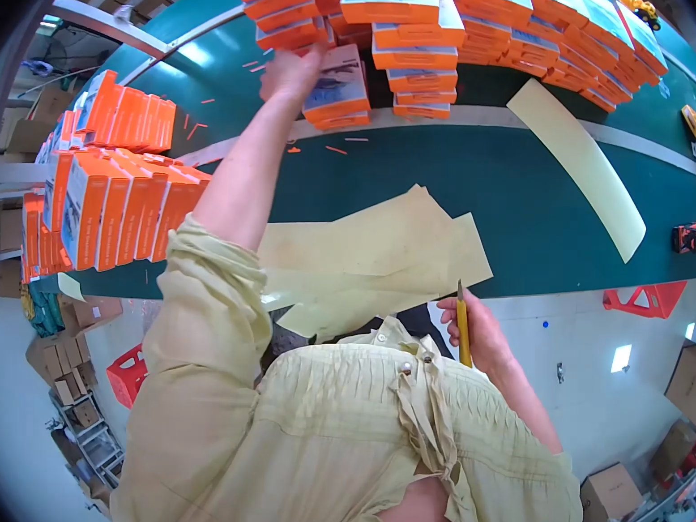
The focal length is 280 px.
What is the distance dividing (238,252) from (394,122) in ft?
1.127

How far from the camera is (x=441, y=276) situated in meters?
0.435

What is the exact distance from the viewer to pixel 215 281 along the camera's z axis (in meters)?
0.198

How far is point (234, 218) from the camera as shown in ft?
0.730

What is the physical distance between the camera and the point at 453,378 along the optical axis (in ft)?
0.694

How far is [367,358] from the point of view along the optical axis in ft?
0.744

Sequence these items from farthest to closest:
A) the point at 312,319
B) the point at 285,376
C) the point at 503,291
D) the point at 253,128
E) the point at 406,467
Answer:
the point at 312,319, the point at 503,291, the point at 253,128, the point at 285,376, the point at 406,467

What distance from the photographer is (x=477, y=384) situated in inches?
8.15

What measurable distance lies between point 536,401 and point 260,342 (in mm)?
357

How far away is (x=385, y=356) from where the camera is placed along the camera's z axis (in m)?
0.231

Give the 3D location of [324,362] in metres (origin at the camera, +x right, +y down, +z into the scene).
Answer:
(-0.021, 0.088, 0.228)

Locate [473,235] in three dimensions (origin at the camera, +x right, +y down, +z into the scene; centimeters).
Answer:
(20.6, -4.3, 41.8)

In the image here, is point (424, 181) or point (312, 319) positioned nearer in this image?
point (424, 181)

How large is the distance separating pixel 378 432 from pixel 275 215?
0.416 metres

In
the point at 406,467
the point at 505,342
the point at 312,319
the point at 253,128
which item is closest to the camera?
the point at 406,467

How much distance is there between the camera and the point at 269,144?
0.830ft

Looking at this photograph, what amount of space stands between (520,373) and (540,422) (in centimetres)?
8.3

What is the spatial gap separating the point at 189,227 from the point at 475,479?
11.65 inches

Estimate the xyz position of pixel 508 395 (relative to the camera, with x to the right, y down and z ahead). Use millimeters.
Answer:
(214, 177, 287)

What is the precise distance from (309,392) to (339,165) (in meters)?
0.368

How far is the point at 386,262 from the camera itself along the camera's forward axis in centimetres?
44.9

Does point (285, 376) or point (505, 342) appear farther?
point (505, 342)

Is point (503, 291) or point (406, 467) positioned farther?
point (503, 291)
